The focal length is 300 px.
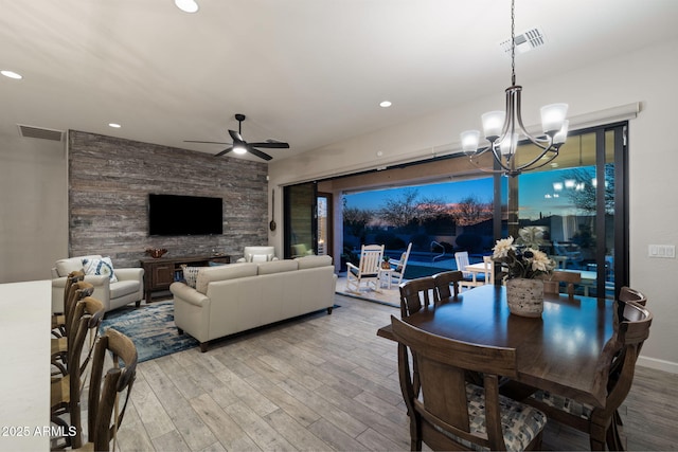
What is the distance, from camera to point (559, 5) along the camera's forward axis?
2.17 meters

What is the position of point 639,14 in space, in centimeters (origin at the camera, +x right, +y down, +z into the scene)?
(230, -162, 226)

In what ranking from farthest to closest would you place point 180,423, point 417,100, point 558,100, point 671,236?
point 417,100 → point 558,100 → point 671,236 → point 180,423

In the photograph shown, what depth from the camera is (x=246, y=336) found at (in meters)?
3.57

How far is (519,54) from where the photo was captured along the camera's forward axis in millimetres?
2781

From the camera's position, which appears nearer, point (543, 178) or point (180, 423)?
point (180, 423)

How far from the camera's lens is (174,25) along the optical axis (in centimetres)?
238

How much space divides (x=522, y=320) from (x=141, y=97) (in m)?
4.62

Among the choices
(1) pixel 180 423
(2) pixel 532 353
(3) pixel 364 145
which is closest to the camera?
(2) pixel 532 353

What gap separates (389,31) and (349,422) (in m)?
3.01

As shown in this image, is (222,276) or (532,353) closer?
(532,353)

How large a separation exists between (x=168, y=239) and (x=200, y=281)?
3336 mm

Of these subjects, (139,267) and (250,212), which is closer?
(139,267)

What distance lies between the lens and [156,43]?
2605 mm

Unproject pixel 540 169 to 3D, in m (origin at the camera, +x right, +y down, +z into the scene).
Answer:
(2.33, -0.65, 3.41)

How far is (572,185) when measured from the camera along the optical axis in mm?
3191

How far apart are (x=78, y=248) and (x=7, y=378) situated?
5.04 metres

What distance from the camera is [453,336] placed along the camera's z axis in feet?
4.98

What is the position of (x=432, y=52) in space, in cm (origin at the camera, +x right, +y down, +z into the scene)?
(87, -161, 274)

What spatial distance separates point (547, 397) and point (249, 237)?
6.48m

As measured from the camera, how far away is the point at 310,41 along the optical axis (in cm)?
258

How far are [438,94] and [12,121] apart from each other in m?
6.20

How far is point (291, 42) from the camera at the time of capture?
2.60 m
